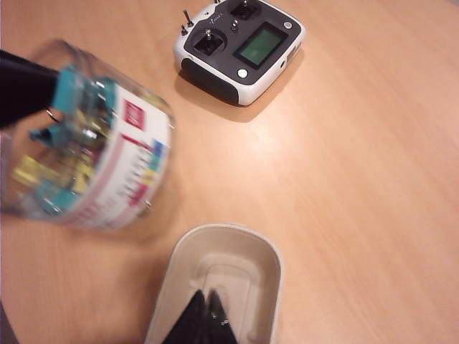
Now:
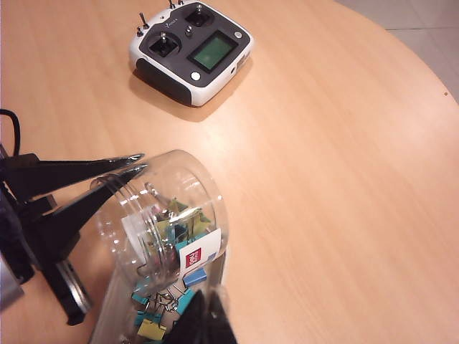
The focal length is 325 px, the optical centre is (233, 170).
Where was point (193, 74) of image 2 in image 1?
[239, 72]
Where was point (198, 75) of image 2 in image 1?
[245, 72]
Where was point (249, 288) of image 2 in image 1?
[307, 307]
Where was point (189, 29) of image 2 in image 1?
[235, 23]
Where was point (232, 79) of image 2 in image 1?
[281, 74]
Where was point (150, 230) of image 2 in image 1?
moved
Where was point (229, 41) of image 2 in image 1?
[278, 33]
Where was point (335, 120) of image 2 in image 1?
[401, 114]
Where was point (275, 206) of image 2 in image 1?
[334, 214]
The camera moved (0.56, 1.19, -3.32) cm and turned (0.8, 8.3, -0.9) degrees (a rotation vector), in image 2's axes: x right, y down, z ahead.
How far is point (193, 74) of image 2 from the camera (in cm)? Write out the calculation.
Match in image 1: (239, 72)
Lens distortion: small
With the camera's turn undone = (239, 72) rotated by (-0.8, -8.3, 0.9) degrees = (193, 76)
Disparity in y = 76 - 74 = 2 px, too small to triangulate
Estimated depth: about 48.6 cm
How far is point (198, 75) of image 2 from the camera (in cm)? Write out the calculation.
Match in image 1: (245, 72)
Lens distortion: small
With the camera's turn undone = (245, 72) rotated by (-0.8, -8.3, 0.9) degrees = (199, 76)
Disparity in x = 199 - 198 = 1 px, too small to triangulate
Estimated depth: about 48.7 cm
